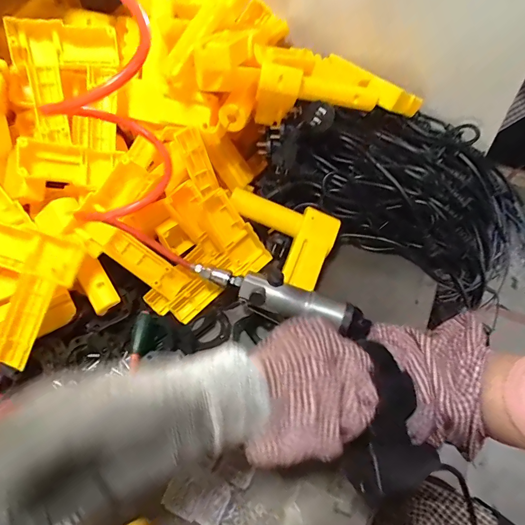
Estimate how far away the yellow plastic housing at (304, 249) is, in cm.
48.3
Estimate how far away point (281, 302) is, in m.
0.417
